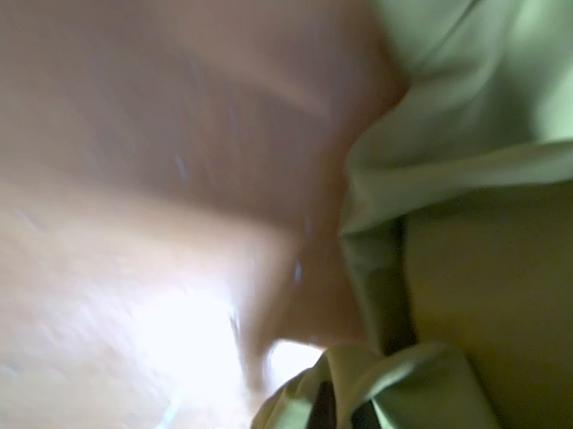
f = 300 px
<question>Along the viewing direction, how far away is point (225, 286) (m)? Reply in plain English.</question>
<answer>0.140 m.</answer>
<question>How far is point (35, 362) from me, looking through this camera (m)? Reply in plain English.</question>
<answer>Roughly 0.133 m from the viewpoint.</answer>
<question>How far away from the viewer does point (335, 23) sit (m)? Reply in plain English.</question>
<answer>Estimated at 0.122 m.</answer>
